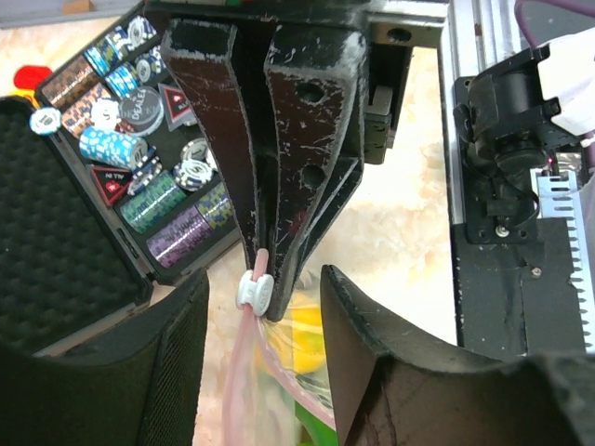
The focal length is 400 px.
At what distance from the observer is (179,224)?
1.396ft

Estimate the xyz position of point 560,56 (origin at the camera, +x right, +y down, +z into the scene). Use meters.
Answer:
(0.196, -0.125, 0.314)

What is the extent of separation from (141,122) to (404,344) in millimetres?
453

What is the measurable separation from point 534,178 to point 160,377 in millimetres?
486

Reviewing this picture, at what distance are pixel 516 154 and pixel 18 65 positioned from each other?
0.675 meters

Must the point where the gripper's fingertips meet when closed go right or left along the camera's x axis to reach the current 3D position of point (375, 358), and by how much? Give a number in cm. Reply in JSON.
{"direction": "right", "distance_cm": 2.6}

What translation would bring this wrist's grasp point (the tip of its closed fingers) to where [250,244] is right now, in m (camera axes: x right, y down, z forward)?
(-0.007, -0.011, 0.006)

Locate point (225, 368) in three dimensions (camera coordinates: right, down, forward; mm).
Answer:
(-83, 166, 452)

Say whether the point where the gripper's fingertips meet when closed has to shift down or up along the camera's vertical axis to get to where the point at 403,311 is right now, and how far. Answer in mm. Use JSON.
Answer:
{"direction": "down", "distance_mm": 78}

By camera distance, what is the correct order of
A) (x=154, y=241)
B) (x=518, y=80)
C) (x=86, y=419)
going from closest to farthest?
1. (x=86, y=419)
2. (x=518, y=80)
3. (x=154, y=241)

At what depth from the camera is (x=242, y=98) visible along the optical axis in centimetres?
11.1

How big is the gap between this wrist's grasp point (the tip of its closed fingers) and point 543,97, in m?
0.290

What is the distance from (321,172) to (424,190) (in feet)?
1.228

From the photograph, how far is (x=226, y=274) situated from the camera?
0.474m

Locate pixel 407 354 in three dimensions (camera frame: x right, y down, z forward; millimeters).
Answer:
(19, 23, 72)

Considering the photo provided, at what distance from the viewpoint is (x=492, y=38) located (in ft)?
1.646

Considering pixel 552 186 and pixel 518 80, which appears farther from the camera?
pixel 552 186

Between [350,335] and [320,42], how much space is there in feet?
0.228

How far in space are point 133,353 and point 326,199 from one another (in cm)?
10.7

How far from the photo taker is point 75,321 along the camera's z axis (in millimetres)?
385

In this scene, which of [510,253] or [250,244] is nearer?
[250,244]

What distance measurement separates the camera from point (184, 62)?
104 millimetres

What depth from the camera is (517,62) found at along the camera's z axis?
336 mm

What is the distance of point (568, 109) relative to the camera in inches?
12.23

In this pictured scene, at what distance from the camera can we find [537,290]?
0.433 metres

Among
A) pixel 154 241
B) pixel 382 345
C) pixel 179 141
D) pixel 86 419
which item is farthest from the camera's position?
pixel 179 141
